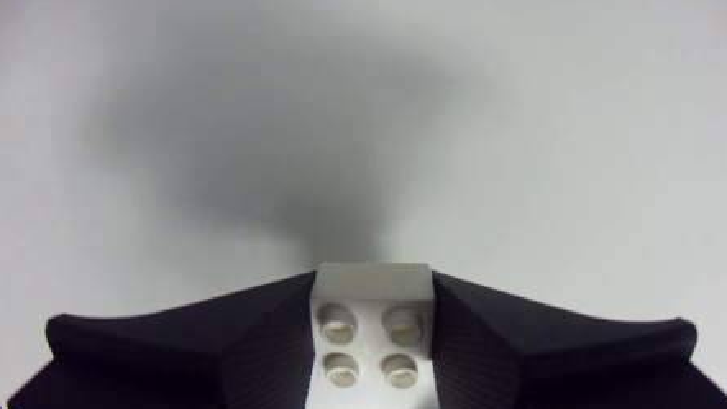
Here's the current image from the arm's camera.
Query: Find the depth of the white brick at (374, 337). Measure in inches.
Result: 4
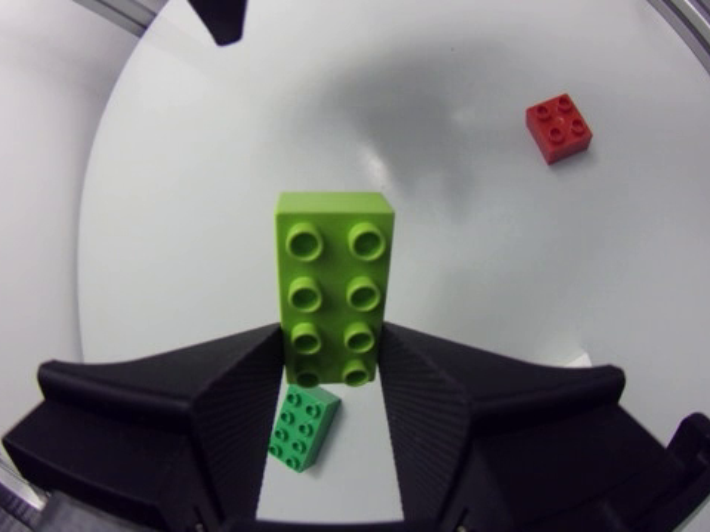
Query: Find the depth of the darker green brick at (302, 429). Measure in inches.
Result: 8
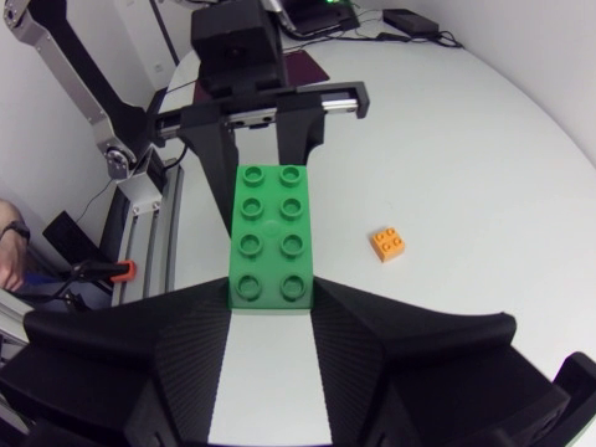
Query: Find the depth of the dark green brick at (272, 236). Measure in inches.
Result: 4
